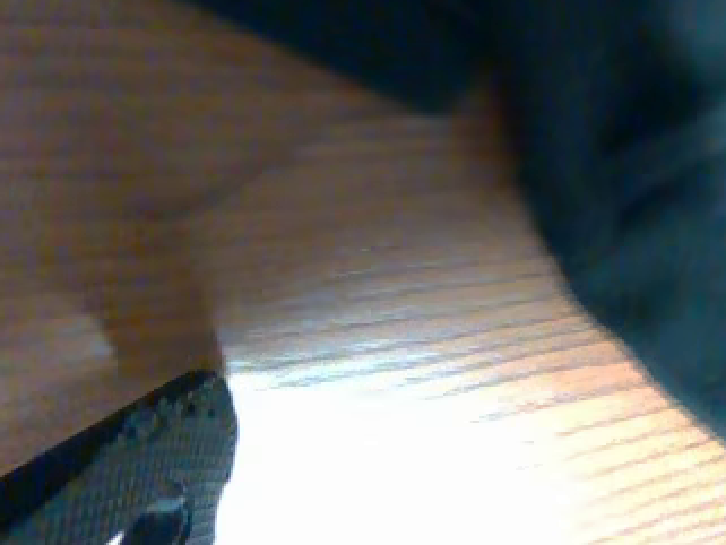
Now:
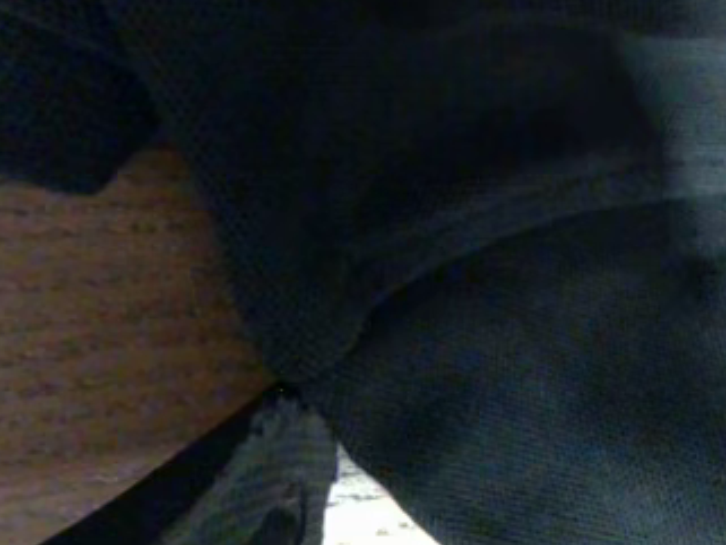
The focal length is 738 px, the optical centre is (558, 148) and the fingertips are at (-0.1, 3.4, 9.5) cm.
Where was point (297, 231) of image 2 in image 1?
[572, 151]
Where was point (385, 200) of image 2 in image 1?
[623, 126]
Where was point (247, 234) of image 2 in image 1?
[542, 152]
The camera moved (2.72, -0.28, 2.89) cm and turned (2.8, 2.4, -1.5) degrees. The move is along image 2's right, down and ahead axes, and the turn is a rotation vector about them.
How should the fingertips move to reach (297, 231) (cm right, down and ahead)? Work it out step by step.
In image 1: (572, 151)
Lens distortion: small
With the camera's turn undone = (572, 151) rotated by (-2.8, -2.4, 1.5) degrees = (541, 187)
Disparity in x = 541 - 297 = 244 px
Pixels from centre = 541 - 558 = -17 px
Depth = (focal length * move right - pixels from centre * move ahead) / disparity = (738 * 2.72 - (-17) * 2.89) / 244 = (2007.36 - (-49.13)) / 244 = 2056.49 / 244 = 8.4 cm
Right of the camera = (x - centre x) * depth / focal length = (297 - 558) * 8.4 / 738 = -3.0 cm
Down from the camera = (y - centre y) * depth / focal length = (231 - 148) * 8.4 / 738 = 0.9 cm
From the fingertips = (right, down, depth) - fingertips = (-3.0, 0.9, 8.4) - (-0.1, 3.4, 9.5) = (-2.9, -2.5, -1.1) cm
Between the fingers? no
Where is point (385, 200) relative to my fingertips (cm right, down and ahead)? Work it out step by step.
In image 1: (623, 126)
Lens distortion: small
With the camera's turn undone = (623, 126) rotated by (-2.8, -2.4, 1.5) degrees = (592, 163)
Disparity in x = 592 - 385 = 207 px
Pixels from centre = 592 - 558 = 34 px
Depth = (focal length * move right - pixels from centre * move ahead) / disparity = (738 * 2.72 - 34 * 2.89) / 207 = (2007.36 - 98.26) / 207 = 1909.1 / 207 = 9.2 cm
Right of the camera = (x - centre x) * depth / focal length = (385 - 558) * 9.2 / 738 = -2.2 cm
Down from the camera = (y - centre y) * depth / focal length = (200 - 148) * 9.2 / 738 = 0.6 cm
From the fingertips = (right, down, depth) - fingertips = (-2.2, 0.6, 9.2) - (-0.1, 3.4, 9.5) = (-2.1, -2.8, -0.3) cm
Between the fingers? no
